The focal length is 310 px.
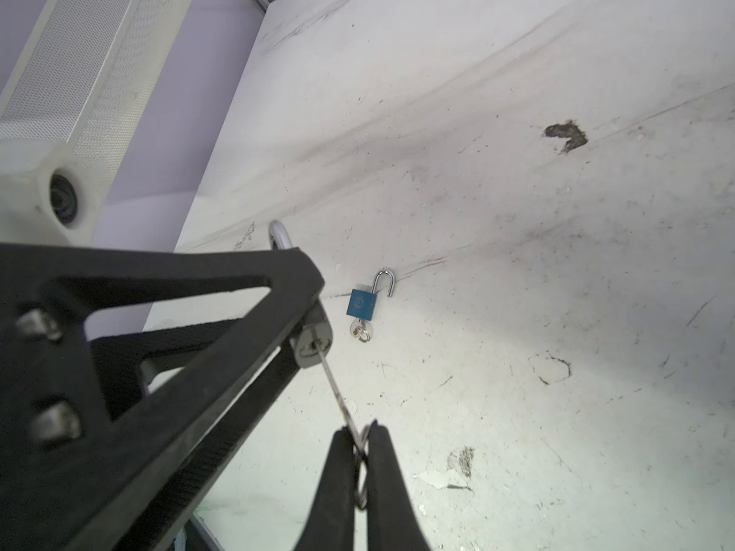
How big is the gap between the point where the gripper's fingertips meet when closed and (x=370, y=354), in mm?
190

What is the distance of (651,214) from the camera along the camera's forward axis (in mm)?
210

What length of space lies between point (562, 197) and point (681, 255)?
0.075 metres

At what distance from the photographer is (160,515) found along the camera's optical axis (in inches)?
3.28

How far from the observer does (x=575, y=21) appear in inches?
10.48

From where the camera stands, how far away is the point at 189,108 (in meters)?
0.523

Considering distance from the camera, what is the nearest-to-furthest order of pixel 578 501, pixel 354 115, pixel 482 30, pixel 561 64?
pixel 578 501
pixel 561 64
pixel 482 30
pixel 354 115

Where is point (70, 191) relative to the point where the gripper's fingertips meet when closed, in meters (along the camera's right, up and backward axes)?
(-0.114, 0.079, -0.022)

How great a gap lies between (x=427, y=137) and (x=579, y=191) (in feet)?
0.472

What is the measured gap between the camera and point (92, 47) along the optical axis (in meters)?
0.384

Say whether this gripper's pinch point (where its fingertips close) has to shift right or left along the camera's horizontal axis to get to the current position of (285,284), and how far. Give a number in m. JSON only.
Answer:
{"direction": "left", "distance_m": 0.020}

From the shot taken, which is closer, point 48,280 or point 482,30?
point 48,280

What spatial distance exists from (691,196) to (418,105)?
23.2cm

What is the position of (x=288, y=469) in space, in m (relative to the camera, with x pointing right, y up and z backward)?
(-0.076, -0.172, -0.297)

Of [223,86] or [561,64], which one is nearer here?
[561,64]

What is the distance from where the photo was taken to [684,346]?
0.189 m

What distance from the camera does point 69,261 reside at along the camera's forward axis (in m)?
0.070

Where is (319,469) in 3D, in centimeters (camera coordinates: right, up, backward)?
(-4.4, -16.3, -28.2)

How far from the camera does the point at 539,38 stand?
278mm

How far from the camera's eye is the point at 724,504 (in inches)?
6.61

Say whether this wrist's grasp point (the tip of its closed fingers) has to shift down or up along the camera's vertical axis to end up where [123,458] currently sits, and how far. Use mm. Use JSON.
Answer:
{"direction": "up", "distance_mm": 18}

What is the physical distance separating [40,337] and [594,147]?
1.022 ft

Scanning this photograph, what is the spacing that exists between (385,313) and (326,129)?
24.4cm

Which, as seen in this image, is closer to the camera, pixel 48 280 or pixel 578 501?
pixel 48 280

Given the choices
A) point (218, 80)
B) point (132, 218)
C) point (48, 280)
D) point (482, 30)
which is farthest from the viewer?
point (218, 80)

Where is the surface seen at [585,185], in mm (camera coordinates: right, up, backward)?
(161, 63, -233)
